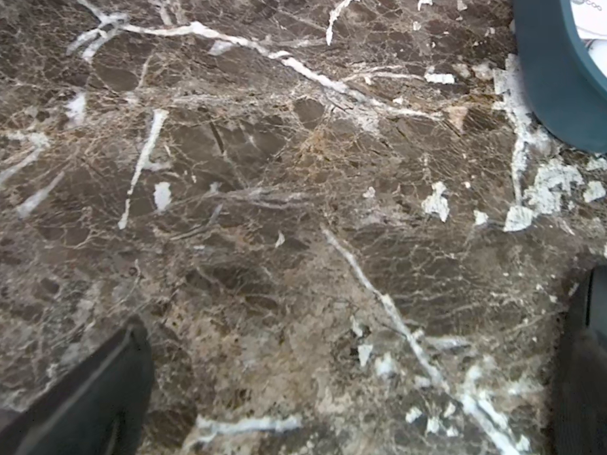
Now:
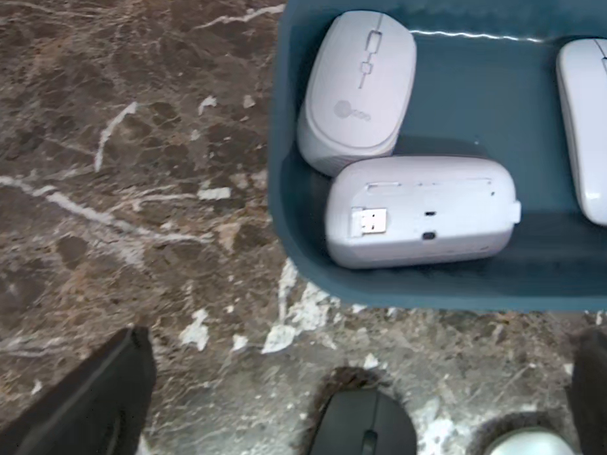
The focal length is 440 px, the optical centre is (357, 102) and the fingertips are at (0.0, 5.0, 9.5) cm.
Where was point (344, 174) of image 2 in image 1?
[595, 43]
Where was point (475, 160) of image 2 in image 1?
out of view
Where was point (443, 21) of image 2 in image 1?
out of view
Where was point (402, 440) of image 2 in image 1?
out of view
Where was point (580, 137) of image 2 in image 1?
out of view
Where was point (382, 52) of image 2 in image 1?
out of view
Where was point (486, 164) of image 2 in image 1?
out of view
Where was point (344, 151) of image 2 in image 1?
[582, 32]
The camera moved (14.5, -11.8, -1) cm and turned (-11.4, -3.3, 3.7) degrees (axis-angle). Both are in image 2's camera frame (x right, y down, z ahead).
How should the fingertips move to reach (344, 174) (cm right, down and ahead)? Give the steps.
Same point in image 1: (595, 43)
Lens distortion: small
Without the rotation = (595, 43) rotated by (11.4, 3.3, -3.7) degrees = (635, -72)
Shift in x = 635 - 344 = 291 px
Pixels from centre = 635 - 357 = 278 px
Depth = (focal length * move right - pixels from centre * move ahead) / shift = (440 * 14.5 - 278 * (-1)) / 291 = (6380 - (-278)) / 291 = 6658 / 291 = 22.9 cm
Right of the camera ~ -0.7 cm
Down from the camera ~ 3.5 cm
From the fingertips = (right, down, depth) - fingertips = (-0.7, 3.5, 22.9) - (0.0, 5.0, 9.5) = (-0.7, -1.5, 13.4) cm
Between the fingers? no
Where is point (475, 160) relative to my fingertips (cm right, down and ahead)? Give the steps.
Same point in image 1: out of view, so can't triangulate
Estimated depth ~ 25.0 cm
Right of the camera ~ 6.7 cm
Down from the camera ~ 3.1 cm
From the fingertips = (right, down, depth) - fingertips = (6.7, 3.1, 25.0) - (0.0, 5.0, 9.5) = (6.7, -1.9, 15.5) cm
Between the fingers? no
